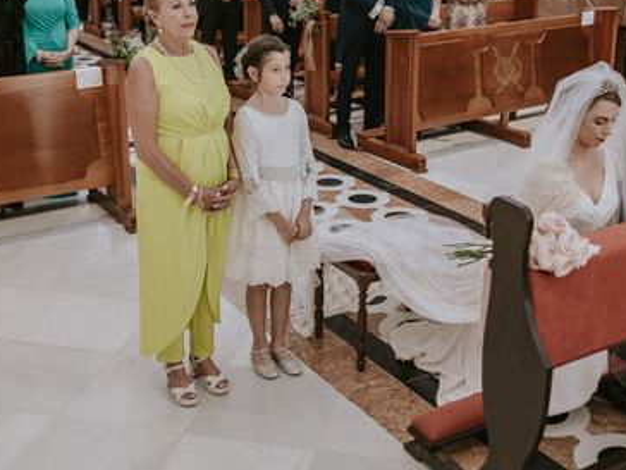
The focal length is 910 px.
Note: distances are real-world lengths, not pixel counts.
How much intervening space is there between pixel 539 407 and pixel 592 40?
17.6ft

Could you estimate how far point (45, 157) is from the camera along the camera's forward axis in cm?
523

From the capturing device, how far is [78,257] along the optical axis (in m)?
5.01

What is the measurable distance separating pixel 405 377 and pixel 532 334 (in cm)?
127

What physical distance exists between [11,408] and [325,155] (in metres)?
3.55

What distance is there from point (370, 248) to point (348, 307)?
2.36 ft

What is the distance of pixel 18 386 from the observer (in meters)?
3.78

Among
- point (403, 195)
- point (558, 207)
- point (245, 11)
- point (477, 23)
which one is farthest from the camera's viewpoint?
point (245, 11)

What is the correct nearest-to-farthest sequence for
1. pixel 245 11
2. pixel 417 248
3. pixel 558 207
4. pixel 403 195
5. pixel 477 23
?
1. pixel 558 207
2. pixel 417 248
3. pixel 403 195
4. pixel 477 23
5. pixel 245 11

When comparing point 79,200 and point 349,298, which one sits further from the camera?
point 79,200

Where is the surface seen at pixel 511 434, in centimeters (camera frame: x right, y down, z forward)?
(60, 60, 280)

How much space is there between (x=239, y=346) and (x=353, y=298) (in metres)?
0.71

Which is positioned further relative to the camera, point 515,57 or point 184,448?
point 515,57

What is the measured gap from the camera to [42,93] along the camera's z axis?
509 cm

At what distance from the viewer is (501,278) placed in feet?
8.79

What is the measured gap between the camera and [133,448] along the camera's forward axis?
11.0 ft

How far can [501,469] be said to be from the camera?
288 cm

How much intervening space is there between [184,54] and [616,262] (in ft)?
5.35

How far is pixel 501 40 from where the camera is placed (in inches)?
265

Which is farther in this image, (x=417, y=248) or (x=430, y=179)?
(x=430, y=179)

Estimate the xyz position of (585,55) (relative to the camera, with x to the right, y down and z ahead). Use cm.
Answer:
(223, -146, 732)

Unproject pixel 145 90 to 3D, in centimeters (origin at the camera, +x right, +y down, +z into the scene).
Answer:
(-58, -50, 310)

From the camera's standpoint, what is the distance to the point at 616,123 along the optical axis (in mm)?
3227
